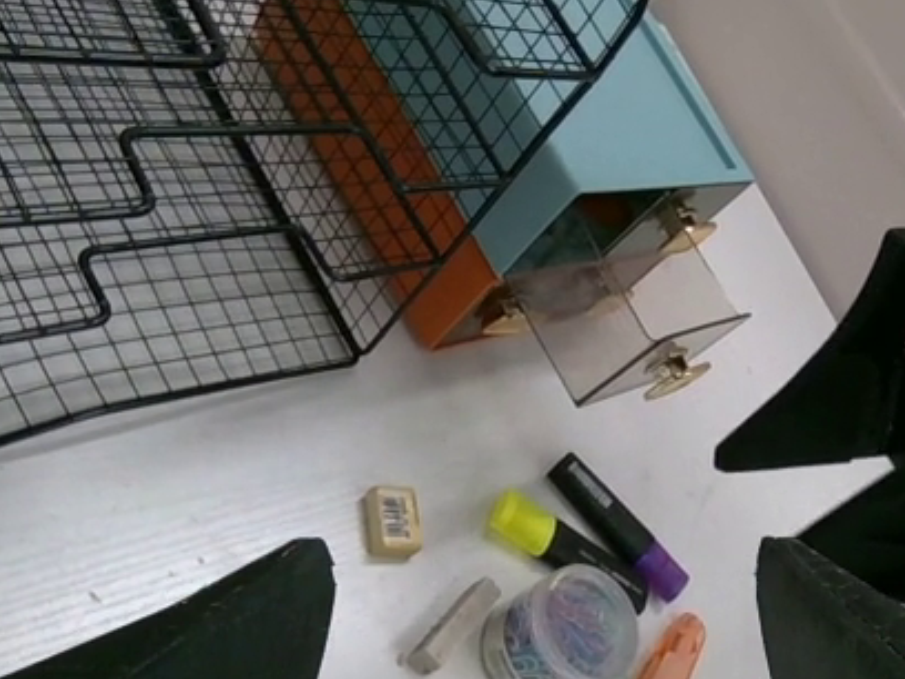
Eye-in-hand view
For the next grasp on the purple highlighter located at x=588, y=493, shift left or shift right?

right

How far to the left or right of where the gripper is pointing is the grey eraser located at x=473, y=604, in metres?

left 0.041 m

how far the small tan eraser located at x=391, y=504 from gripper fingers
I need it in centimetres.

roughly 28.5 cm

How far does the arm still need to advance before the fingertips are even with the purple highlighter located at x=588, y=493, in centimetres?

roughly 22.3 cm

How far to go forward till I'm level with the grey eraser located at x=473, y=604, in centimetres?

roughly 12.8 cm

